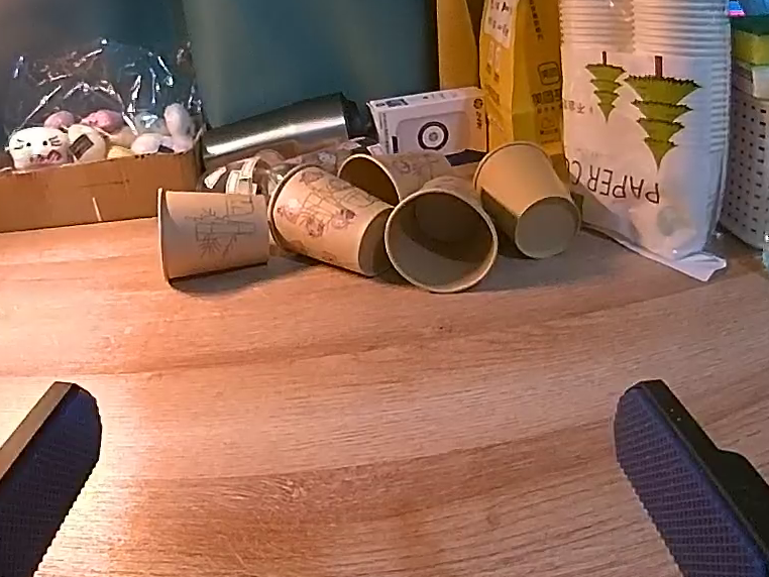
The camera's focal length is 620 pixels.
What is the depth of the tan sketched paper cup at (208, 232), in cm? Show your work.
True size ≈ 8.3 cm
Edges: (160, 235), (268, 230)
Size in pixels = √((268 - 160)² + (235 - 230)²) = 108 px
Distance from the camera = focal length · true size / size in pixels = 620 · 8.3 / 108 = 47.6 cm
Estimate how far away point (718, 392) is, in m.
0.283
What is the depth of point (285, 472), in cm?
28.1
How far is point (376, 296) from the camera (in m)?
0.432
